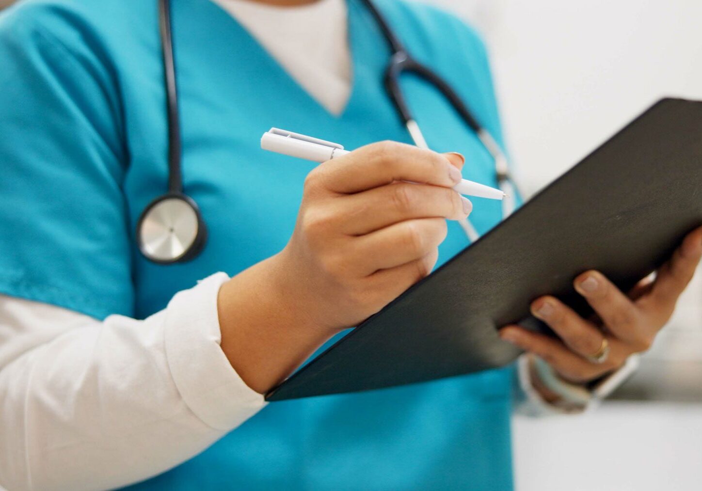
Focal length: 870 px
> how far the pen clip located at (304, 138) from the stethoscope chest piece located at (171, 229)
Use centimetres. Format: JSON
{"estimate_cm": 14.4}
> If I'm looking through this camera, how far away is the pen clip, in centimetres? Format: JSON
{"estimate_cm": 45.9}
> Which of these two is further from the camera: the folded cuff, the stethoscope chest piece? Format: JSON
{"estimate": "stethoscope chest piece"}
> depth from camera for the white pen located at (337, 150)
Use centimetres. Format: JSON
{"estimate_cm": 45.7}
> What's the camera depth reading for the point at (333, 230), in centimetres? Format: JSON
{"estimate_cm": 43.6}
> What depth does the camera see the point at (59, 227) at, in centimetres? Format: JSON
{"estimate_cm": 54.5}
